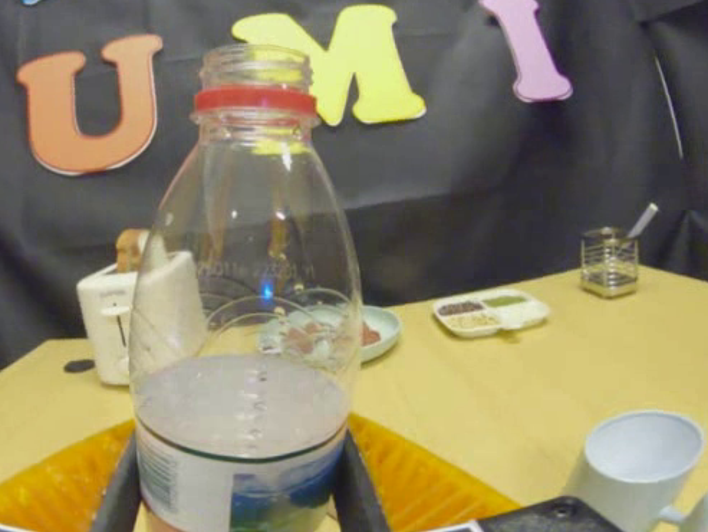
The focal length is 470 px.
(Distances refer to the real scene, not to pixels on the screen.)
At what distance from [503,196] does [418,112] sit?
0.256 m

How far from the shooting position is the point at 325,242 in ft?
0.347

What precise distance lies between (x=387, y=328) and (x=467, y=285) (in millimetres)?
353

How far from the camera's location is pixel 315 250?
10.3cm

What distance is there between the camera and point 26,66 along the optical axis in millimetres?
712

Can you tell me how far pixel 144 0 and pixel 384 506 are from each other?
1.046 m

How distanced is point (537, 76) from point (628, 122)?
29.9 cm

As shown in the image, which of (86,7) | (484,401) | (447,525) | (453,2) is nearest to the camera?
(447,525)

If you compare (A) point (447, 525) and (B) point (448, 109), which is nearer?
(A) point (447, 525)

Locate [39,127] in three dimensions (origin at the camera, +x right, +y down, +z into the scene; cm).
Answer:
(-59.9, -31.3, 73.0)

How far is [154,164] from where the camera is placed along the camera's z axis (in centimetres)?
78.6

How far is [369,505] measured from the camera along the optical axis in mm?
97

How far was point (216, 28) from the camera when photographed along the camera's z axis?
2.615ft

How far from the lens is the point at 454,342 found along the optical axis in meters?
0.597

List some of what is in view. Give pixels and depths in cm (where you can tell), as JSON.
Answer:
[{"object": "orange ribbed coaster", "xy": [20, 499], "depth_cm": 7.7}, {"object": "clear plastic bottle", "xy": [243, 378]}, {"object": "compartment tray", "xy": [488, 312], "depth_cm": 67.1}, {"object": "white mug", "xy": [638, 473]}, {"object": "white toaster", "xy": [108, 315], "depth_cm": 51.4}, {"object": "small plate", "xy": [381, 325], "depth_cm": 64.9}]

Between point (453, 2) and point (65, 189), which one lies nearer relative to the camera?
point (65, 189)

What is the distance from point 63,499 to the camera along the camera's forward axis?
8.3 centimetres

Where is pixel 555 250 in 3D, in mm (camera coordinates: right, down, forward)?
(446, -30, 970)
